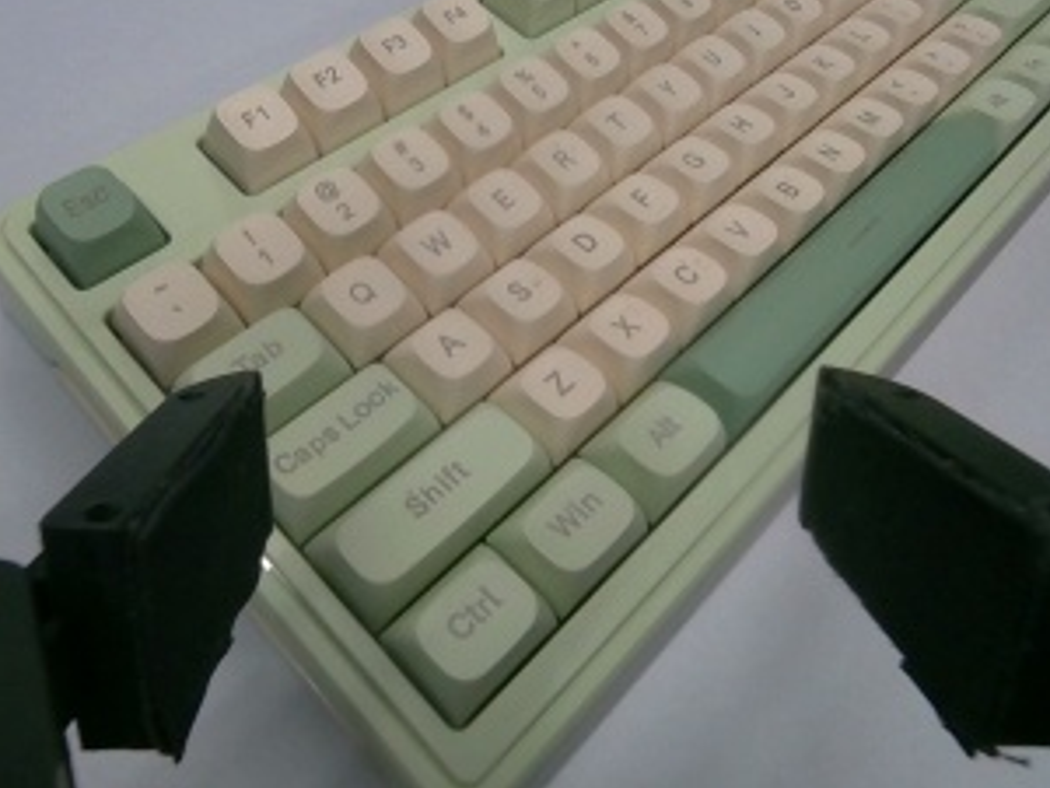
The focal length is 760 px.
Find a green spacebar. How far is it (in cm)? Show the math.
Pixel: (761, 344)
Opposite edges: (812, 233), (869, 290)
Size in the image = sqrt((869 - 812)^2 + (290 - 233)^2) = 81 px
Actual size: about 1.7 cm
Depth = focal length * actual size / size in the image = 760 * 1.7 / 81 = 16.0 cm
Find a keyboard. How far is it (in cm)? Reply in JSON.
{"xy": [635, 187], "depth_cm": 16.5}
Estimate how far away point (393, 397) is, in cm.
13.3
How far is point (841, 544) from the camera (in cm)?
8.8
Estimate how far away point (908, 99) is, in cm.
18.9
